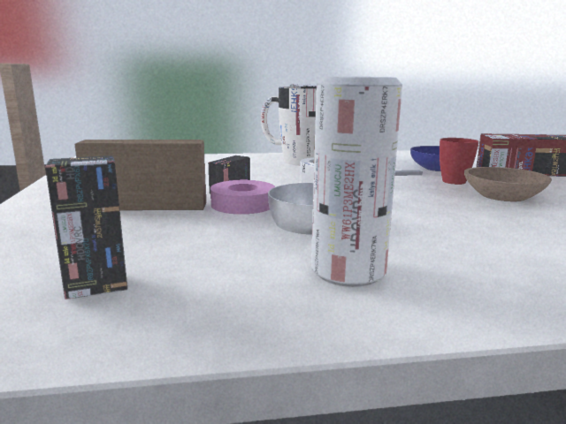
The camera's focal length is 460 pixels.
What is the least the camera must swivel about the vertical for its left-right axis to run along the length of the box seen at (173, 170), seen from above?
3 deg.

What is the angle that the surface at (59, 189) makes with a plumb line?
0 deg.

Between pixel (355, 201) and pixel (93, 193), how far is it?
6.2 inches.

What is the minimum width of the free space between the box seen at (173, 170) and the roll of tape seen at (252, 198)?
0.2 inches.

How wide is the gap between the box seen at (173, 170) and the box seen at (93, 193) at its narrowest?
6.1 inches.

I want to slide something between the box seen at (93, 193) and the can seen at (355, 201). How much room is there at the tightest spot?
4.9 inches.

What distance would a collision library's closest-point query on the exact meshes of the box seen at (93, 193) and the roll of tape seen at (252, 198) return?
6.1 inches.

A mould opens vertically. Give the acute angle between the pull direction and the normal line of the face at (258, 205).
90 deg.

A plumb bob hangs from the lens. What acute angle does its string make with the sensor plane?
17 deg.

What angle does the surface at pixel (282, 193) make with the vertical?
6 deg.

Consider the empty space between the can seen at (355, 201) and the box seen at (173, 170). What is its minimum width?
6.6 inches.

